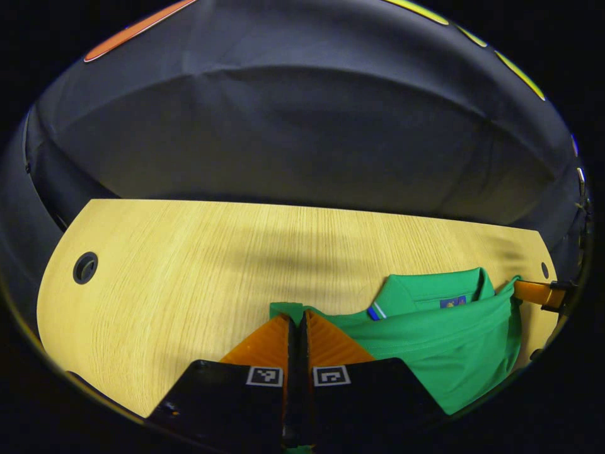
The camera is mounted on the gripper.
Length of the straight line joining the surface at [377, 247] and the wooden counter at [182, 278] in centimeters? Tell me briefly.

Best guess: 19.5 cm.

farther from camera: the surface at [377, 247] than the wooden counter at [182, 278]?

yes

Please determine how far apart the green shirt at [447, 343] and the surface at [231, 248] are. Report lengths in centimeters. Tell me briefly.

Around 23.7 cm.

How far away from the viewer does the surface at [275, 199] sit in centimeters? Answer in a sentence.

I'd estimate 22.6 cm.

